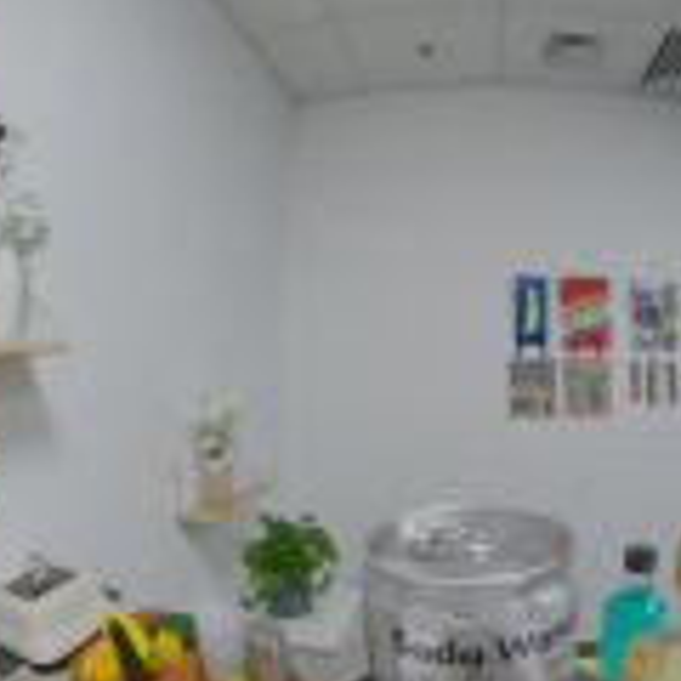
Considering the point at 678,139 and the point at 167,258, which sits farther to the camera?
the point at 678,139

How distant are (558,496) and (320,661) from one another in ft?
3.815

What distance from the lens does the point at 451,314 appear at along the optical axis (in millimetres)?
1912

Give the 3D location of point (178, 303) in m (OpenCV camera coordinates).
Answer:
(-0.467, -0.119, 1.371)

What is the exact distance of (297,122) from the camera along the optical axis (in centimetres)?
216.4

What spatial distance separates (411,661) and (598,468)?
6.393ft

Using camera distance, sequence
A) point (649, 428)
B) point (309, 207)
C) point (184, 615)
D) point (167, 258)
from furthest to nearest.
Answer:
1. point (309, 207)
2. point (649, 428)
3. point (167, 258)
4. point (184, 615)

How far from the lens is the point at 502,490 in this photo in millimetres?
1805

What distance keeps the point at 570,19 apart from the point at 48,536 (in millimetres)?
2136

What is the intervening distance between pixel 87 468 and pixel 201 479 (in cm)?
50.1

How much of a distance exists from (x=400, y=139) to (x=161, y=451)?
1.557 meters

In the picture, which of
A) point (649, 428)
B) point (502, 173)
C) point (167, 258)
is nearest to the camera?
point (167, 258)

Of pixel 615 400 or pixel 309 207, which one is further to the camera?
pixel 309 207

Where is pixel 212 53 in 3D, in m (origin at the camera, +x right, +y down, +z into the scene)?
(-0.484, -0.969, 1.400)

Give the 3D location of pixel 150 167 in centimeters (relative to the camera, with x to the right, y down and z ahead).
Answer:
(-52.5, -47.4, 119.4)

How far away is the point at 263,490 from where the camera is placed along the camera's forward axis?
1.493 m

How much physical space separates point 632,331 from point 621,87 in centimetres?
115.3

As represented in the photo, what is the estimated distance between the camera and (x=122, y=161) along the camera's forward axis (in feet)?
3.529

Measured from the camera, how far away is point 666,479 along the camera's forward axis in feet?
5.304

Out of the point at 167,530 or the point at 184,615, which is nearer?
the point at 184,615

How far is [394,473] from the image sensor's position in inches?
75.99

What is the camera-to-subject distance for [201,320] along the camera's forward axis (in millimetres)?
1486

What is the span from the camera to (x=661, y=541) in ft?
5.238
